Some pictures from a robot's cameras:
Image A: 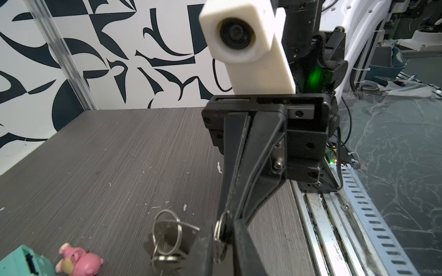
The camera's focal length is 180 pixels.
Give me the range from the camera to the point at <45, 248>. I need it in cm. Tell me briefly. Somewhere near 30.7 cm.
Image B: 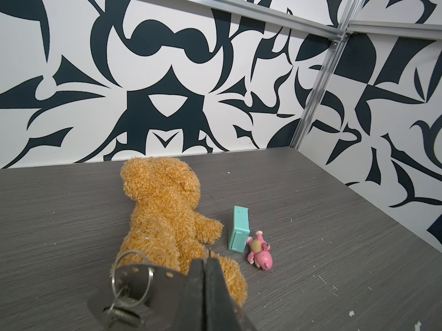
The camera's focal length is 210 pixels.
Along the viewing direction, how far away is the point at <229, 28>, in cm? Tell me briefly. 57.1 cm or so.
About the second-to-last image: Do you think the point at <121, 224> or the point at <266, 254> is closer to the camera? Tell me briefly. Looks like the point at <266, 254>.
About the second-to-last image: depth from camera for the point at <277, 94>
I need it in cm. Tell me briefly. It's roughly 13.9 cm from the lens.
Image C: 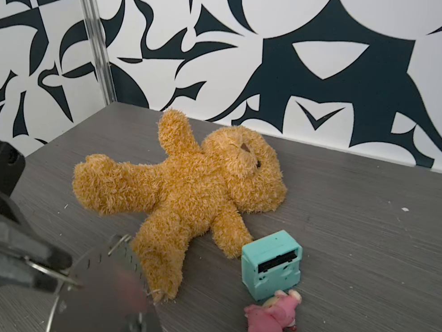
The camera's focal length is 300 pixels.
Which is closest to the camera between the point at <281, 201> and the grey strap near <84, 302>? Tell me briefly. The grey strap near <84, 302> is nearer.
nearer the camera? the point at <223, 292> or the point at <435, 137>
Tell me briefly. Looks like the point at <223, 292>.
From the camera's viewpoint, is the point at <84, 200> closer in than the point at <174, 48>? Yes.
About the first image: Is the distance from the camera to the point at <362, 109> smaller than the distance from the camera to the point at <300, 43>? No.
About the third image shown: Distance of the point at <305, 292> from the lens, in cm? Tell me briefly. The camera is 39.9 cm from the point at <305, 292>.
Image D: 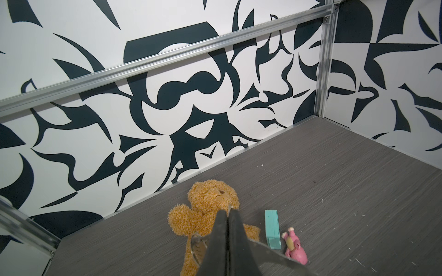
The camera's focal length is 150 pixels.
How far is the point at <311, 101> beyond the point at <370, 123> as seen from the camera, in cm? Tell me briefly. The gap is 15.9 cm.
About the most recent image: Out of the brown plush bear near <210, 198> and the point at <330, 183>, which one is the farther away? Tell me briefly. the point at <330, 183>
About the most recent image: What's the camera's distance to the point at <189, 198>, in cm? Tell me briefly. 44.2 cm from the camera.
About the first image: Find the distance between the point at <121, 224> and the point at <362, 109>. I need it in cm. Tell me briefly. About 69.0 cm, straight-line.
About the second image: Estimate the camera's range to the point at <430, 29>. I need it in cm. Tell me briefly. Somewhere near 57.3 cm.
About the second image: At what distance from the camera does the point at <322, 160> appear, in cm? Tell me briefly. The camera is 89.0 cm from the point at <322, 160>.
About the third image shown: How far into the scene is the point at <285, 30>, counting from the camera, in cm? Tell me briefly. Depth: 60.9 cm.
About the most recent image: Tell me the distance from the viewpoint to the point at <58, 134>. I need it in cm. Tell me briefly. Depth: 43.2 cm.
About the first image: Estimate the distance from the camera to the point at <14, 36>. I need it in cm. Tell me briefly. Roughly 50.6 cm from the viewpoint.
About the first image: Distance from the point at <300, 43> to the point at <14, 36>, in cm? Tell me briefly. Approximately 78.2 cm.
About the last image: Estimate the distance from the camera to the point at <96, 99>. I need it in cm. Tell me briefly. Close to 43.5 cm.
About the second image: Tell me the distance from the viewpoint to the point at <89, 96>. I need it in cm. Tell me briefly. Looks like 48.4 cm.
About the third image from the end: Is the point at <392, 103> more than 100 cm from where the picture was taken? No.
